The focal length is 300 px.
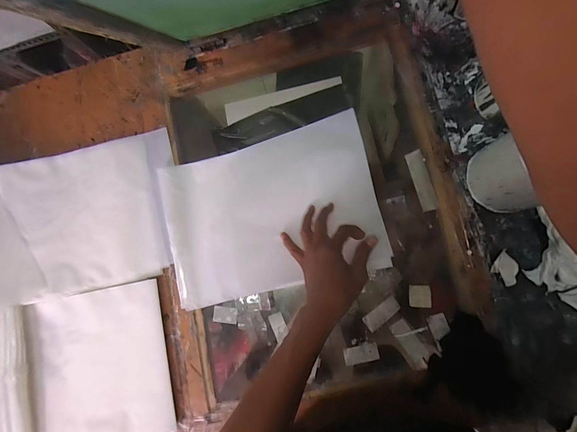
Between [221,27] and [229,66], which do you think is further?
[229,66]

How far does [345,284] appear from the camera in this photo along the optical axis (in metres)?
0.399

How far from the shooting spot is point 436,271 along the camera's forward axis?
481 mm

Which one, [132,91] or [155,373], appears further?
[132,91]

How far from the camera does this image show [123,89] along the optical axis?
581mm

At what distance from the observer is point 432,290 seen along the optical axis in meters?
0.479

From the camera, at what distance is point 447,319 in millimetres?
469

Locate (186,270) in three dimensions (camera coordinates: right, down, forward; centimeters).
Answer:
(-17.3, 9.3, 51.4)

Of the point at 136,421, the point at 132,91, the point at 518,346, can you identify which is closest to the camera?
the point at 518,346

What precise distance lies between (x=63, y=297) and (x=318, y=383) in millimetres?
459

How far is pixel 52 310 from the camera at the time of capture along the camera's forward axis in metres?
0.521

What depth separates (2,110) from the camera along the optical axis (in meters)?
0.601

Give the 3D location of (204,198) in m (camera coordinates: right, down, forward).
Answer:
(-0.146, -0.030, 0.524)

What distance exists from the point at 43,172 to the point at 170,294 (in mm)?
321

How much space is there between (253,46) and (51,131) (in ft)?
1.396

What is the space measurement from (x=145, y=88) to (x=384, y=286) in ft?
1.851

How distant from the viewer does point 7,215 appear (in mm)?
526

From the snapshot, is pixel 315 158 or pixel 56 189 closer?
pixel 315 158

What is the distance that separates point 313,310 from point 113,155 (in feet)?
1.506

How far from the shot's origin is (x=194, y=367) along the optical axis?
1.689 ft

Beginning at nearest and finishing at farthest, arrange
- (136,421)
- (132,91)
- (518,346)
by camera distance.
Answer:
1. (518,346)
2. (136,421)
3. (132,91)

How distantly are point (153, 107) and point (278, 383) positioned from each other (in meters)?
0.520

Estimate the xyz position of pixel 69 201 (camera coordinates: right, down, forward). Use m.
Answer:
(-0.395, -0.027, 0.545)
